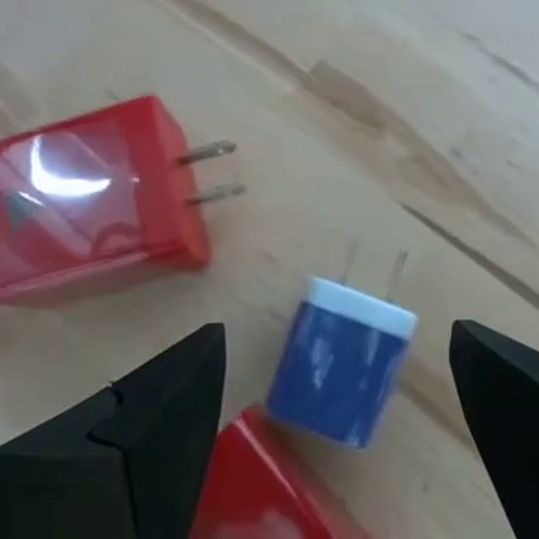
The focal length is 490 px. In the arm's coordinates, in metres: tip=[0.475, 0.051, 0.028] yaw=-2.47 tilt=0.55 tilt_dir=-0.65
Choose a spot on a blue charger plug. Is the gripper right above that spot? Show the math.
Blue charger plug: at (351, 334)
Going straight down, the gripper lands at: (355, 352)
Gap right in the image ≈ 0.000 m
Gap up in the image ≈ 0.004 m
Image right, in the arm's axes = (cos(yaw), sin(yaw)) = (cos(-2.47), sin(-2.47)) = (-0.783, -0.622)
Image up, in the arm's axes = (-sin(yaw), cos(yaw)) = (0.622, -0.783)
Move = gap right * image right + gap up * image up = 0.000 * (-0.783, -0.622) + 0.004 * (0.622, -0.783) = (0.002, -0.003) m
Target = tip + move = (0.475, 0.051) + (0.002, -0.003) = (0.477, 0.048) m
Distance to move = sqrt(0.002^2 + (-0.003)^2) = 0.004 m
Lined up (within 0.02 m)? 0.004 < 0.02, so yes
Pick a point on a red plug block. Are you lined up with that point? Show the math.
Red plug block: at (87, 219)
Going straight down, the gripper lands at: (355, 352)
Gap right in the image ≈ -0.069 m
Gap up in the image ≈ 0.035 m
Image right, in the arm's axes = (cos(yaw), sin(yaw)) = (cos(-2.47), sin(-2.47)) = (-0.783, -0.622)
Image up, in the arm's axes = (-sin(yaw), cos(yaw)) = (0.622, -0.783)
Move = gap right * image right + gap up * image up = -0.069 * (-0.783, -0.622) + 0.035 * (0.622, -0.783) = (0.076, 0.016) m
Target = tip + move = (0.475, 0.051) + (0.076, 0.016) = (0.551, 0.067) m
Distance to move = sqrt(0.076^2 + 0.016^2) = 0.078 m
Lined up (within 0.02 m)? 0.078 >= 0.02, so no
